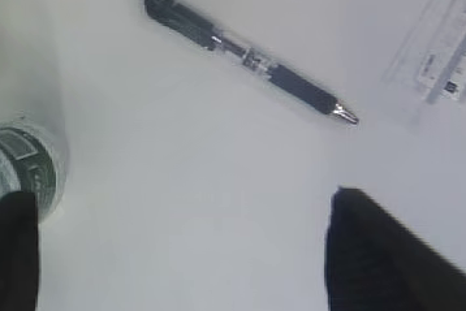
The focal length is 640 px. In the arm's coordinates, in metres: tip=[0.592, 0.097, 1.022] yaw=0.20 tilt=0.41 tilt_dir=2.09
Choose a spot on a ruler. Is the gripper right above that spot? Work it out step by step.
Ruler: pixel (445, 52)
Where the gripper would land: (234, 132)
Gap right in the image ≈ 0.113 m
Gap up in the image ≈ 0.046 m
Image right, in the arm's axes = (cos(yaw), sin(yaw)) = (cos(0.20), sin(0.20)) = (0.980, 0.199)
Image up, in the arm's axes = (-sin(yaw), cos(yaw)) = (-0.199, 0.980)
Move = gap right × image right + gap up × image up = 0.113 × (0.980, 0.199) + 0.046 × (-0.199, 0.980) = (0.102, 0.068) m
Target = tip + move = (0.592, 0.097) + (0.102, 0.068) = (0.694, 0.165) m
Length of the move = √(0.102² + 0.068²) = 0.123 m
Lined up (within 0.02 m)? 0.123 ≥ 0.02, so no
